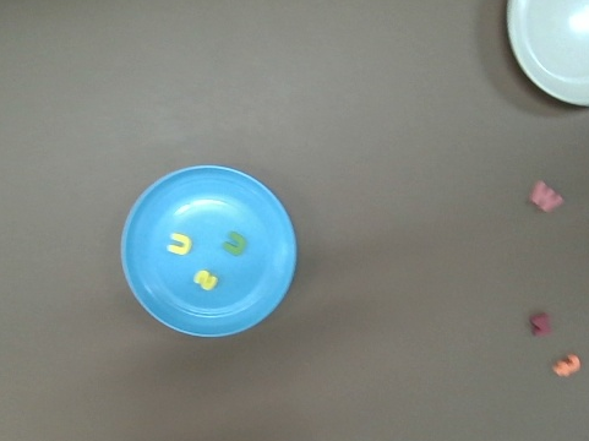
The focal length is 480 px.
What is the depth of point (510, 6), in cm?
50.4
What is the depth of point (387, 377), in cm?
60.0
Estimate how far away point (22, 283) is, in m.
0.571
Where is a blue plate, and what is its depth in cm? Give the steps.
Pixel: (210, 249)
Endpoints: (121, 251), (295, 251)
Size in pixels = 295 - 121 = 174 px
True size ≈ 19.8 cm
Distance = focal length · true size / size in pixels = 480 · 19.8 / 174 = 54.6 cm
